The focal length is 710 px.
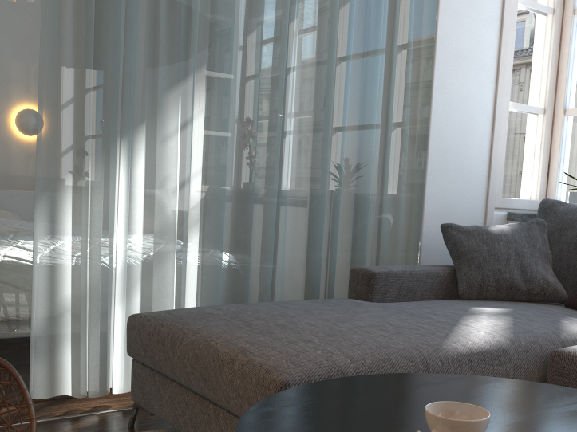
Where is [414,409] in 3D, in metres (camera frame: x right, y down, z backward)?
(0.22, 0.33, -1.19)

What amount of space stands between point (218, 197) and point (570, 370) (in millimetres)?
1440

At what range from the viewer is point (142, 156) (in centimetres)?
261

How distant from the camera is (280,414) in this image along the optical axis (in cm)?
113

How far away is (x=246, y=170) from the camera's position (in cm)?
285

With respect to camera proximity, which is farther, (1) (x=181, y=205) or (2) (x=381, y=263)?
(2) (x=381, y=263)

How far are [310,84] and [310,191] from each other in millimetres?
443

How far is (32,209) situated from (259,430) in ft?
5.30

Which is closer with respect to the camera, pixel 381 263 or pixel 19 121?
pixel 19 121

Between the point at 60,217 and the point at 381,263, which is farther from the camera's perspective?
the point at 381,263

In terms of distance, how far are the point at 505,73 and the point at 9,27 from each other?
7.89ft

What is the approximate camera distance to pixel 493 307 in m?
2.69

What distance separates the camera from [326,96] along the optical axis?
3058mm

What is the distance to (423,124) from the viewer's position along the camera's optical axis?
3.38 metres

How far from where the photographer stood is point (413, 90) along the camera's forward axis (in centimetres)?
334

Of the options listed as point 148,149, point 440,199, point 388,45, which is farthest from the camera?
point 440,199

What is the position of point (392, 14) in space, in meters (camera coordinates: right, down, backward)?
(0.47, -0.90, -3.24)

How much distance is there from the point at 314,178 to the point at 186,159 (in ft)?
1.98

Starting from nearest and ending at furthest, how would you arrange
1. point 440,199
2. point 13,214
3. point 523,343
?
point 523,343 < point 13,214 < point 440,199

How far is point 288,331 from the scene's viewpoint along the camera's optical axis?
6.65 feet

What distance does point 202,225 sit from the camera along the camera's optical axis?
276cm

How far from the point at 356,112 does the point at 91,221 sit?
4.17 feet

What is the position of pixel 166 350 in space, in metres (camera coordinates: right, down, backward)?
(-0.37, 0.40, -2.11)
